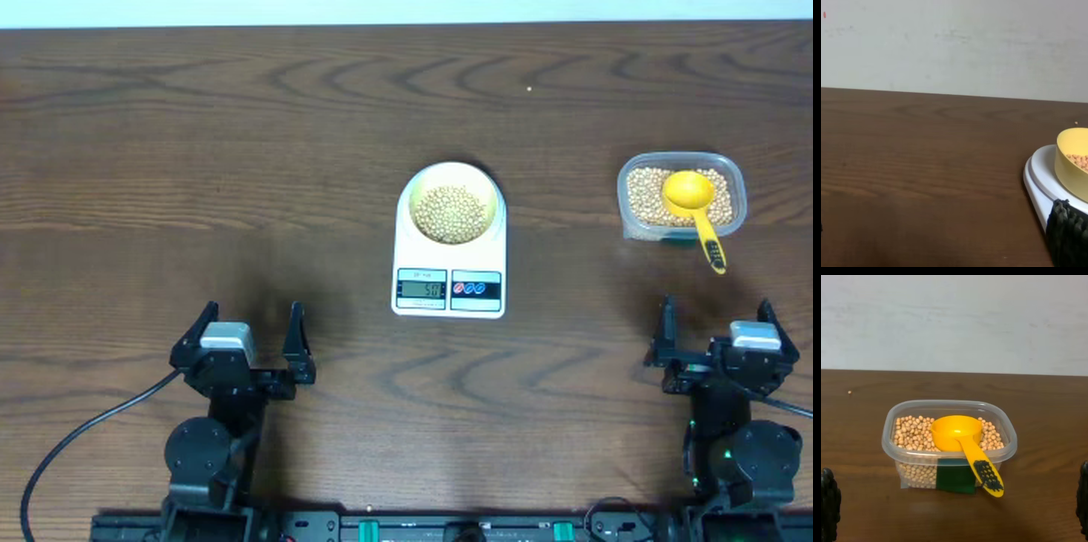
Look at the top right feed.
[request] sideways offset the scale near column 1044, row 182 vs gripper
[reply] Right 5.5 inches
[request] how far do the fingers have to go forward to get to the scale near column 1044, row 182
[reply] Around 7.1 inches
